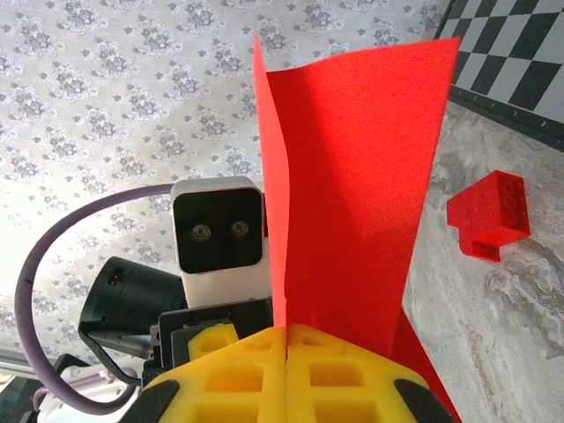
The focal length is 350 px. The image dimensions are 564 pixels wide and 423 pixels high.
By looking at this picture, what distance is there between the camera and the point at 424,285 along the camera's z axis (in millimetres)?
465

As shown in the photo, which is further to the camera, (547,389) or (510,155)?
(510,155)

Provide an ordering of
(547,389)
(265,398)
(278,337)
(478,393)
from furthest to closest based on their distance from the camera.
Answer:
(478,393)
(547,389)
(278,337)
(265,398)

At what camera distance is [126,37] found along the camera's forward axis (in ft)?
1.812

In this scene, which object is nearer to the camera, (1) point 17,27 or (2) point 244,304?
(2) point 244,304

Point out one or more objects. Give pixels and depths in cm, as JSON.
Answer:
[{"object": "paper", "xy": [352, 176], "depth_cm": 8.6}, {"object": "small red block", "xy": [486, 218], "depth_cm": 33.3}, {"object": "board", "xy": [511, 62], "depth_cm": 34.3}]

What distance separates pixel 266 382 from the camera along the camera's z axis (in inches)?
2.48

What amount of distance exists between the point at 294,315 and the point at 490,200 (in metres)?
0.315

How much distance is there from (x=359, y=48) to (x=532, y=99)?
371 mm

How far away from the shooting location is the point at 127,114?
1.883 feet

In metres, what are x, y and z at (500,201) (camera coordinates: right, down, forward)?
(0.211, -0.010, 0.330)

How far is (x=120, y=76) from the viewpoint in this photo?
22.10 inches

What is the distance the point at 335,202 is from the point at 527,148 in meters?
0.356

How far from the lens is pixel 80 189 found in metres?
0.582

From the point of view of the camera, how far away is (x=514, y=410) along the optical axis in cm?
28.7

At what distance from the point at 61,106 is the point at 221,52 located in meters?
0.277

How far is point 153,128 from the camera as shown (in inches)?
23.05

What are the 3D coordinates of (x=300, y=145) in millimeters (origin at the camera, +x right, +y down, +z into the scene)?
(4, -17, 88)
